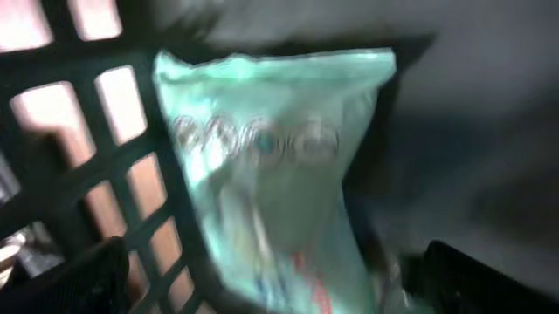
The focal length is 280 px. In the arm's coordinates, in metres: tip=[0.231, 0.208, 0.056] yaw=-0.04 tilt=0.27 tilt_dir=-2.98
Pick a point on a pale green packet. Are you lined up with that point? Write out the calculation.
Pale green packet: pixel (272, 157)
Going straight down, the gripper lands at: (279, 255)
Offset right in the image ≈ -0.004 m
Offset up in the image ≈ 0.035 m
Image right, in the arm's axes = (cos(yaw), sin(yaw)) = (cos(-0.04), sin(-0.04)) = (0.999, -0.040)
Image up, in the arm's axes = (-sin(yaw), cos(yaw)) = (0.040, 0.999)
Move = offset right × image right + offset up × image up = -0.004 × (0.999, -0.040) + 0.035 × (0.040, 0.999) = (-0.003, 0.035) m
New position = tip + move = (0.231, 0.208) + (-0.003, 0.035) = (0.228, 0.243) m
Length of the move = √((-0.003)² + 0.035²) = 0.035 m
Lined up (within 0.02 m)? 0.035 ≥ 0.02, so no
